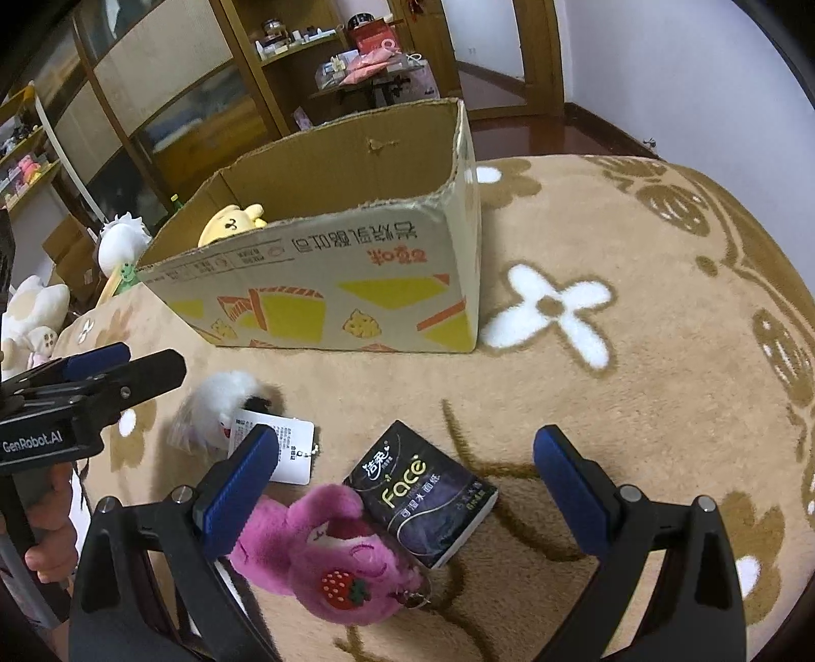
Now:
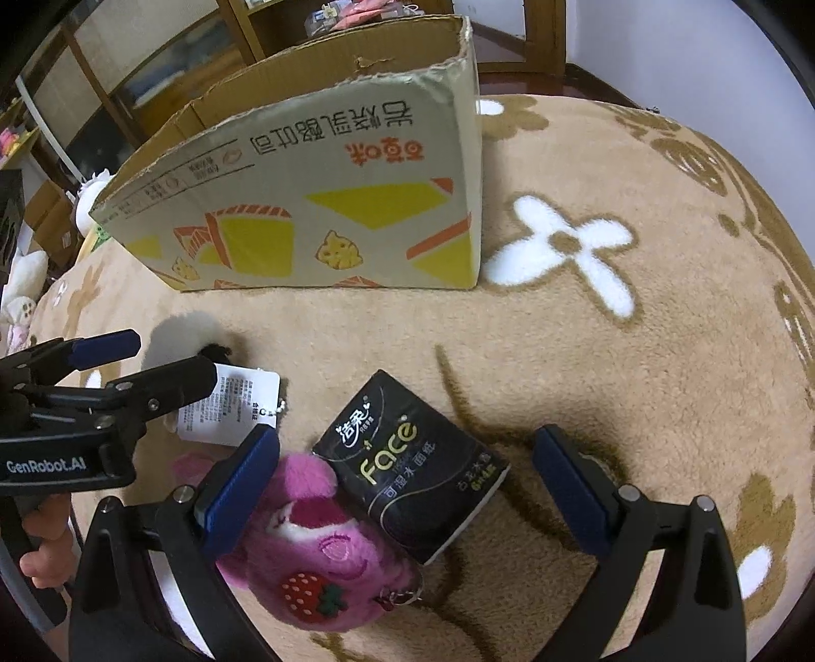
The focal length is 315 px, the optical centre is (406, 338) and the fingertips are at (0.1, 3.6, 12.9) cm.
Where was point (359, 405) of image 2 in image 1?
[381, 447]
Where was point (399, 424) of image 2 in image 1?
[412, 461]
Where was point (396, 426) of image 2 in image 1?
[409, 463]
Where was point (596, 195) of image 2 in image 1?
[580, 258]
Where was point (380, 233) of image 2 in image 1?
[395, 312]
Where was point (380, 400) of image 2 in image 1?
[397, 443]
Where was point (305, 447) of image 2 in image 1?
[337, 481]
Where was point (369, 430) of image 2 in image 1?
[388, 467]
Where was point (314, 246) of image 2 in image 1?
[341, 320]
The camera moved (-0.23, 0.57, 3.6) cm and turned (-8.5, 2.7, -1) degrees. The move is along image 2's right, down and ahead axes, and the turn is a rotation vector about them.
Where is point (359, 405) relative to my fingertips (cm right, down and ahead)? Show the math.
In image 1: (381, 447)
Lens distortion: small
With the camera's turn undone = (381, 447) rotated by (8.5, -2.7, 1) degrees = (366, 397)
Parallax in y = 397 - 405 = -8 px, too small to triangulate
Depth by eye ~ 11.9 cm
Right of the camera = (x - centre x) * depth / focal length = (359 - 406) * 11.9 / 315 = -1.8 cm
Down from the camera = (y - centre y) * depth / focal length = (405 - 338) * 11.9 / 315 = 2.5 cm
From the fingertips = (right, down, depth) - fingertips = (-1.8, 2.5, 11.9) - (0.1, 3.6, 12.9) = (-1.9, -1.1, -1.0) cm
If I closed now, would that point be between the fingertips? maybe
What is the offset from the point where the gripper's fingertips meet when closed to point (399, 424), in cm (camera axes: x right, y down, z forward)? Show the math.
In image 1: (412, 461)
Lens distortion: too large to triangulate
Depth by eye ~ 11.0 cm
Right of the camera = (x - centre x) * depth / focal length = (399 - 406) * 11.0 / 315 = -0.2 cm
Down from the camera = (y - centre y) * depth / focal length = (424 - 338) * 11.0 / 315 = 3.0 cm
From the fingertips = (right, down, depth) - fingertips = (-0.2, 3.0, 11.0) - (0.1, 3.6, 12.9) = (-0.3, -0.6, -1.9) cm
If I closed now, would that point be between the fingertips? maybe
